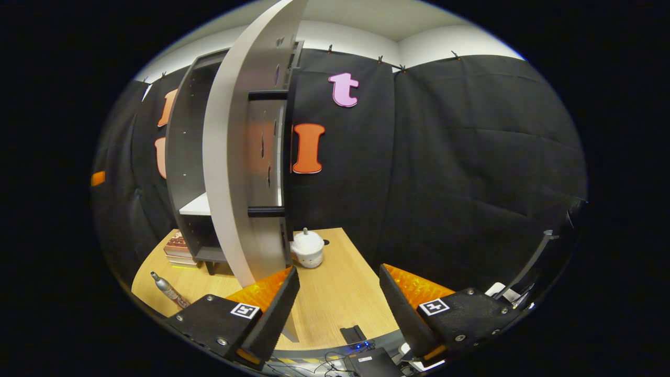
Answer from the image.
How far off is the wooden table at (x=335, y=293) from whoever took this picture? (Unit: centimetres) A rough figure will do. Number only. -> 54
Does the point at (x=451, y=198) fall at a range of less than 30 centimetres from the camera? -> no
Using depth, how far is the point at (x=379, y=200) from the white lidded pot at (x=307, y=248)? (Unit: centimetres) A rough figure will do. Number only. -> 75
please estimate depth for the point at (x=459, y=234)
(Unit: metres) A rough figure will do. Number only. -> 0.70
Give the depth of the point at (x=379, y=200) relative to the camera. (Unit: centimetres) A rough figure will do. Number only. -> 121
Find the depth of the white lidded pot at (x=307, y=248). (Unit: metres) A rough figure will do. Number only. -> 0.63
